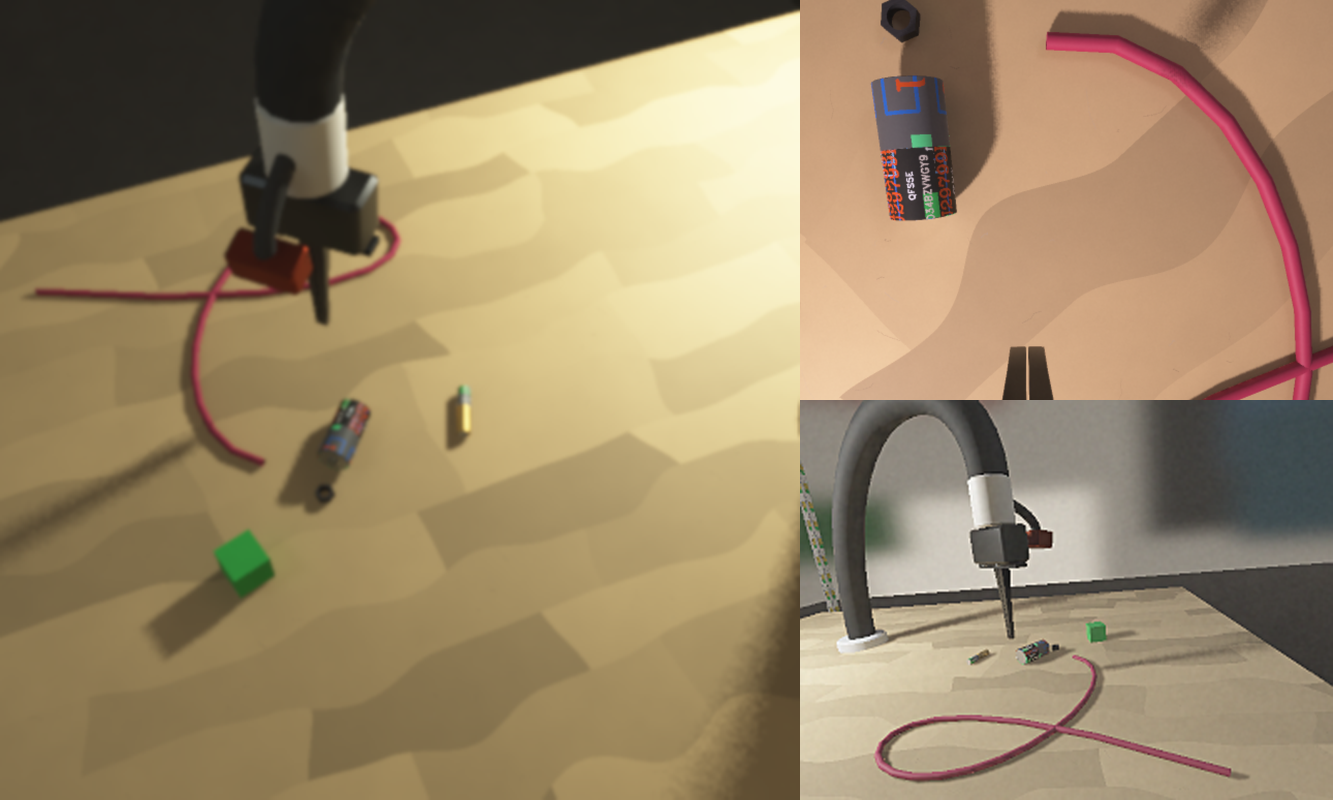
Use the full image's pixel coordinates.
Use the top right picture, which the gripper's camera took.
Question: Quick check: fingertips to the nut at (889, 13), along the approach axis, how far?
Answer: Something like 56 millimetres.

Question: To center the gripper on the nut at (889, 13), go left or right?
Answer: Hmm, left.

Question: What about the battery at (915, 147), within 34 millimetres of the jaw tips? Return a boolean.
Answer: False

